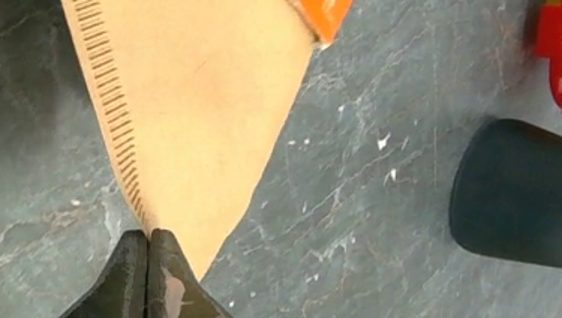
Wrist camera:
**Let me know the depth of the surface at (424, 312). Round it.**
Estimated at 0.44 meters.

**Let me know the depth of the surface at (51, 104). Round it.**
Estimated at 0.18 meters.

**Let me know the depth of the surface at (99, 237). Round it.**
Estimated at 0.21 meters.

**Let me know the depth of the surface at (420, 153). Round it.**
Estimated at 0.38 meters.

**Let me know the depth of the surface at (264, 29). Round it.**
Estimated at 0.17 meters.

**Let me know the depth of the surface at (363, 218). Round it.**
Estimated at 0.35 meters.

